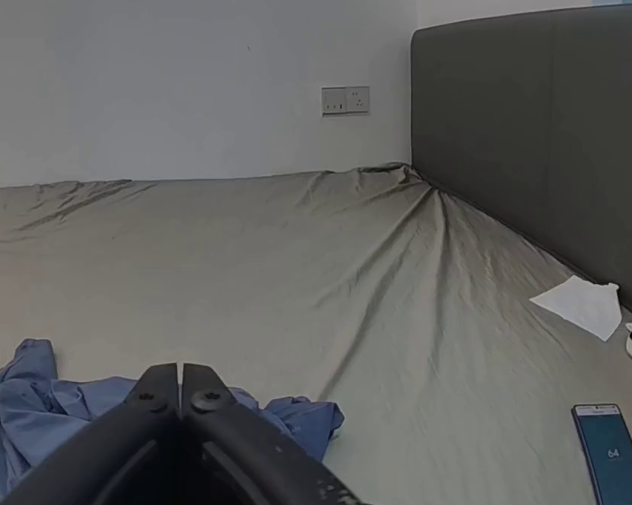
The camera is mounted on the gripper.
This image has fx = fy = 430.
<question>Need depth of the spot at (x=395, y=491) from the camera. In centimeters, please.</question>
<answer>39.6</answer>
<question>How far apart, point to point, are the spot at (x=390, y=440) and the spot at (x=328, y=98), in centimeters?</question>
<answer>122.3</answer>
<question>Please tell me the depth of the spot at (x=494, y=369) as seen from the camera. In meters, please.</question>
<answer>0.566</answer>
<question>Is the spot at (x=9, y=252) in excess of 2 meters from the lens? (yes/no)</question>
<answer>no</answer>
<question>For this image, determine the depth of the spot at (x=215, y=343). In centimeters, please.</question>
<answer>60.6</answer>
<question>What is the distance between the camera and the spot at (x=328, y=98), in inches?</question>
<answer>56.4</answer>
